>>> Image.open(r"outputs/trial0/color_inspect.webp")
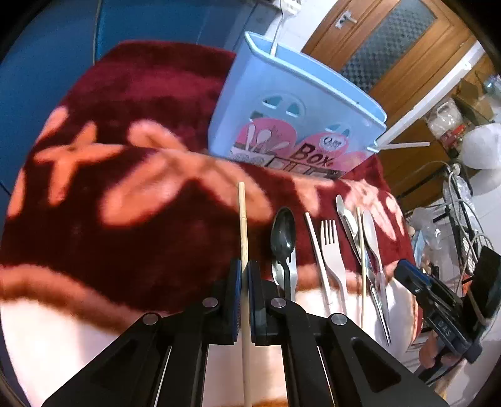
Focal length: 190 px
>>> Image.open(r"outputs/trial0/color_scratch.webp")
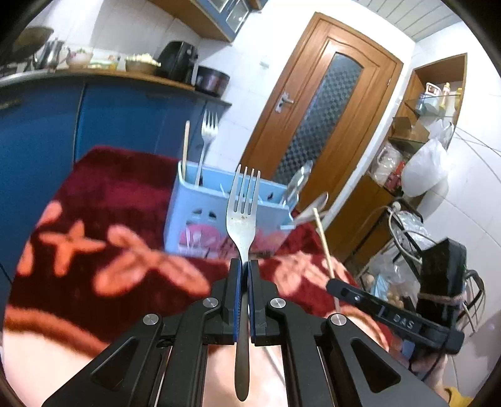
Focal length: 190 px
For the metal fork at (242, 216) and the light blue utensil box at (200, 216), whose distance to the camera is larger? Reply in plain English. When the metal fork at (242, 216) and the light blue utensil box at (200, 216) are compared by camera distance, the farther is the light blue utensil box.
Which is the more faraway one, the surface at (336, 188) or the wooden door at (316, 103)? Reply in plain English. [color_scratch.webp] For the surface at (336, 188) versus the wooden door at (316, 103), the deeper object is the surface at (336, 188).
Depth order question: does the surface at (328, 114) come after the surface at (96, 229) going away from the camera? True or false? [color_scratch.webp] True
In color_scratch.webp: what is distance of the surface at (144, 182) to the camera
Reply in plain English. From the lens, the surface at (144, 182) is about 0.34 m away.
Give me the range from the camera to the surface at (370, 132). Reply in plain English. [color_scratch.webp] The distance between the lens and the surface at (370, 132) is 1.21 m.
